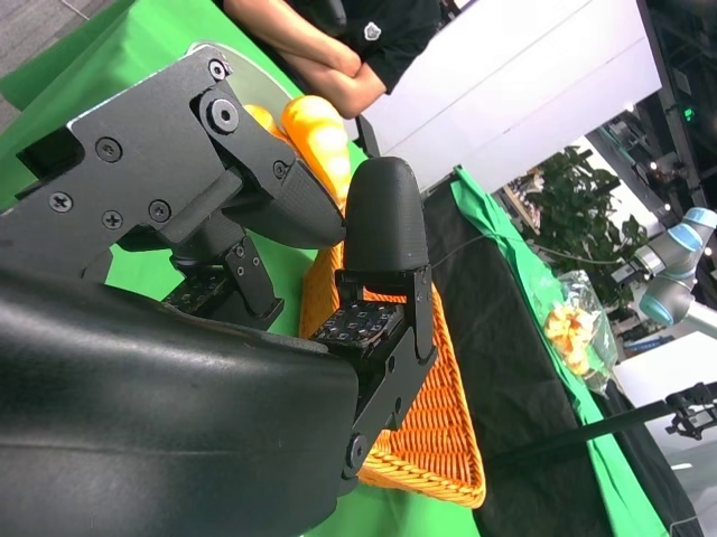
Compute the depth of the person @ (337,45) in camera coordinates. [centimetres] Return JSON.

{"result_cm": 95.1}

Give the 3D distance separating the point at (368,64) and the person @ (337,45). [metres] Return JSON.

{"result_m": 0.088}

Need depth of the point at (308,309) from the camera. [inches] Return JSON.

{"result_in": 17.3}

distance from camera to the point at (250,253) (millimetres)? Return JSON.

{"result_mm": 131}

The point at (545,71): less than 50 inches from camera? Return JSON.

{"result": false}

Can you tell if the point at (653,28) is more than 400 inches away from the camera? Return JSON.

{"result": false}

